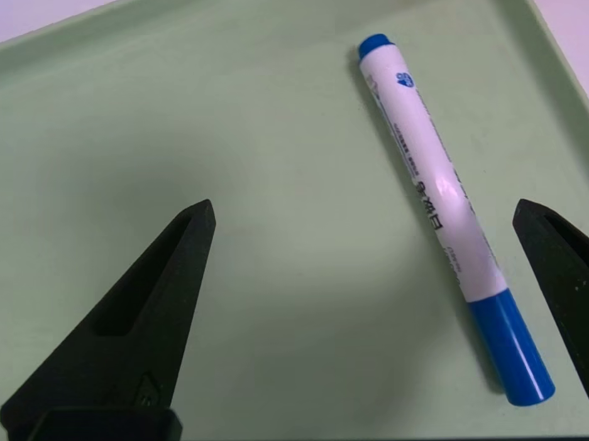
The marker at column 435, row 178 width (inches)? Close to 0.6 inches.
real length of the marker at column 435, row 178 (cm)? I'd say 14.5 centimetres.
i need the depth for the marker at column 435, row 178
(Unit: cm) 14.7 centimetres from the camera.
